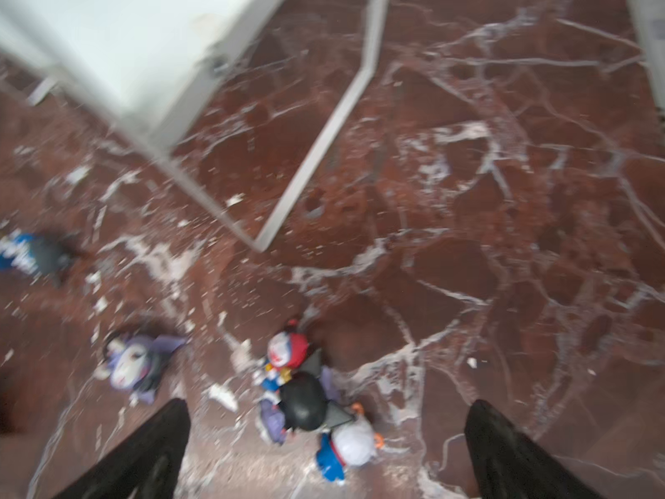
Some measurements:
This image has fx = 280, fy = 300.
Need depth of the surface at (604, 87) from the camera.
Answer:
28.4 centimeters
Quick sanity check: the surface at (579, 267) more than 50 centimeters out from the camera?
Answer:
no
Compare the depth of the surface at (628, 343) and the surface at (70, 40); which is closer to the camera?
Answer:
the surface at (70, 40)
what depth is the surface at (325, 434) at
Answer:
21.2 centimeters
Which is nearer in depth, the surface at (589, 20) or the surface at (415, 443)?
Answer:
the surface at (415, 443)
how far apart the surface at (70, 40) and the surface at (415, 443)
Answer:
28.8 centimeters
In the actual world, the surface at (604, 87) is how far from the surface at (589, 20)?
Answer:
7.5 centimeters
